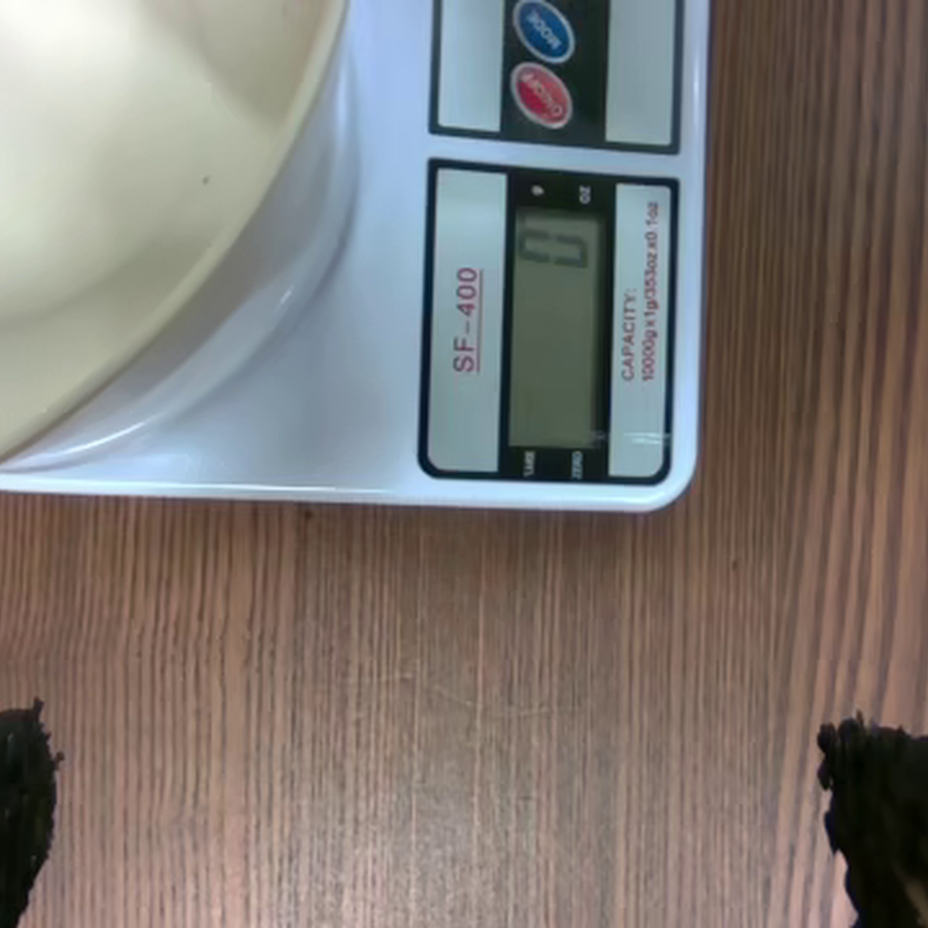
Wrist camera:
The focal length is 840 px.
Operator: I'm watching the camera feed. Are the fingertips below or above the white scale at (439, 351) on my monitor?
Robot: Below
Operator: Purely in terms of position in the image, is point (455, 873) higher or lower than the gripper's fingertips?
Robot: Lower
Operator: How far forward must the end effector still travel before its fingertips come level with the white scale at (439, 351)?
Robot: About 10.0cm
